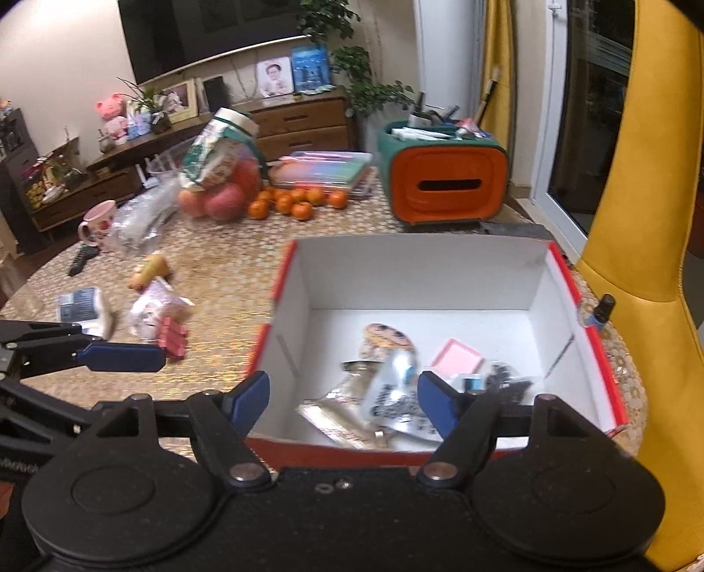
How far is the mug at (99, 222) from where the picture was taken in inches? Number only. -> 22.0
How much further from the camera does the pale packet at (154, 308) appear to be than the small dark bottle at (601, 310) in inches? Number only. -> 3.9
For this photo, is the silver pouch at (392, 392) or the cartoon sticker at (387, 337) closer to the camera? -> silver pouch
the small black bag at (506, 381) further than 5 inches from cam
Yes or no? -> Yes.
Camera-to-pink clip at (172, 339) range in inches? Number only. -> 14.8
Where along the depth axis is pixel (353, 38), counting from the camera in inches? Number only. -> 52.8
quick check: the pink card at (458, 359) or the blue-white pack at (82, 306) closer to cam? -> pink card
